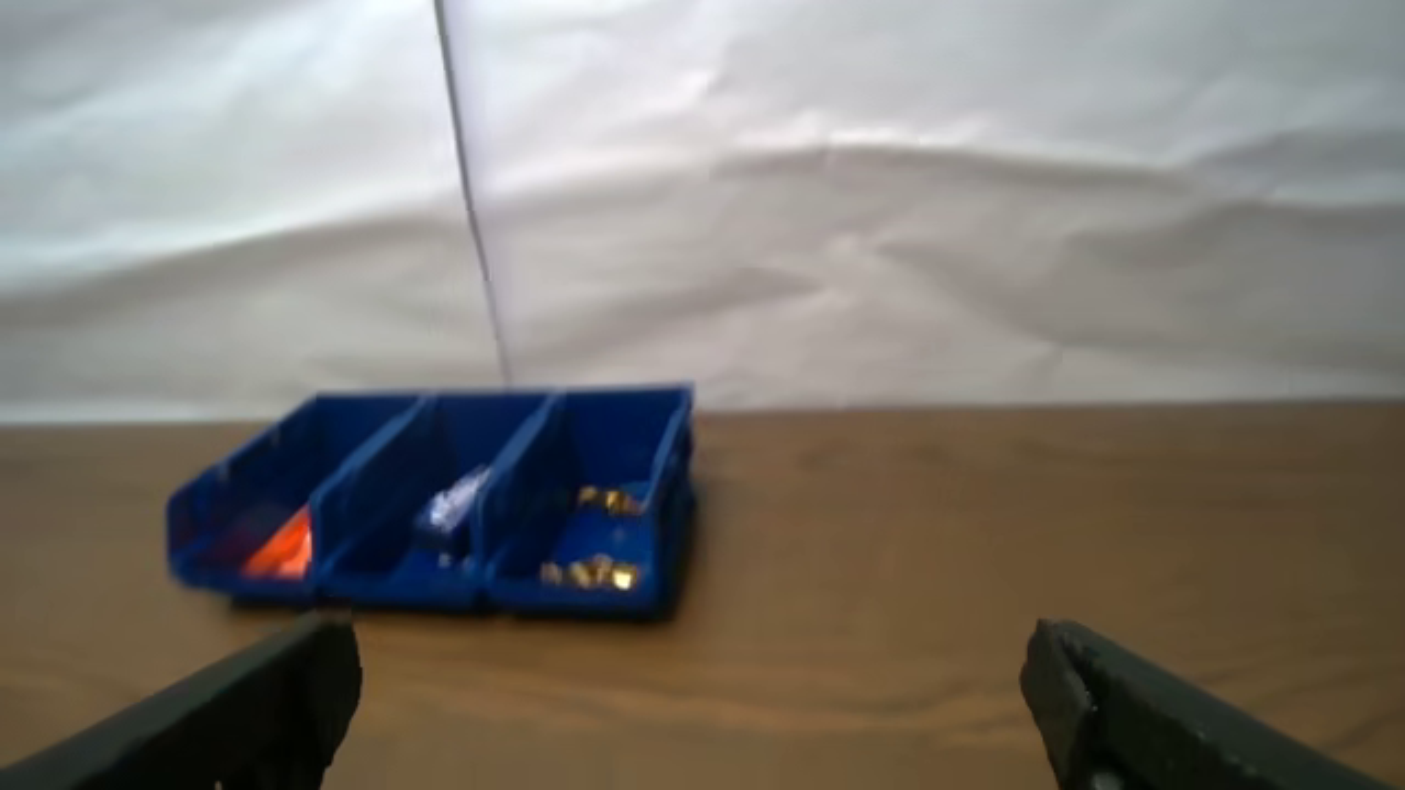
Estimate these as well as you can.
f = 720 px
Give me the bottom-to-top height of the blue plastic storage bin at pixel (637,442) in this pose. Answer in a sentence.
The blue plastic storage bin at pixel (637,442) stands 8.3 cm high.
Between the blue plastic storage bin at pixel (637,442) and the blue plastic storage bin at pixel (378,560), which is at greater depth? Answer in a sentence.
Between the blue plastic storage bin at pixel (637,442) and the blue plastic storage bin at pixel (378,560), the more distant from the lens is the blue plastic storage bin at pixel (637,442).
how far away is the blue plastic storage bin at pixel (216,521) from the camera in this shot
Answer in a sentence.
The camera sees the blue plastic storage bin at pixel (216,521) at a depth of 44.2 cm.
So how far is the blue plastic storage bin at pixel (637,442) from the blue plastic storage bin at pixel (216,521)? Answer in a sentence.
The blue plastic storage bin at pixel (637,442) and the blue plastic storage bin at pixel (216,521) sit about 26.9 cm from each other.
